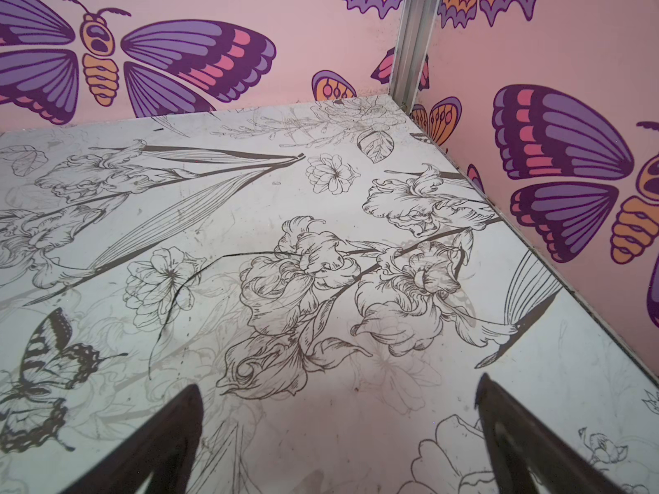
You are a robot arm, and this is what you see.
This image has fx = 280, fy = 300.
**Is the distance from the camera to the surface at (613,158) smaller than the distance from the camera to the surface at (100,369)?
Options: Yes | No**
No

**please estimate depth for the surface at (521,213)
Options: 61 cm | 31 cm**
31 cm

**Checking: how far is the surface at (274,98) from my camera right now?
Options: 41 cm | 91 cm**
41 cm

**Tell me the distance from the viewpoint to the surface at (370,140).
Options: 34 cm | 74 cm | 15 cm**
34 cm

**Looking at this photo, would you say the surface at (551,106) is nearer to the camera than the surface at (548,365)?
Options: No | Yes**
No

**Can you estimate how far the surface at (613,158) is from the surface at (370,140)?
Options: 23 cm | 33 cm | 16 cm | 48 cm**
23 cm

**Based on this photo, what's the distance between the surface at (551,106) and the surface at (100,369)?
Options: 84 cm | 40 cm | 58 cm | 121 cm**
40 cm

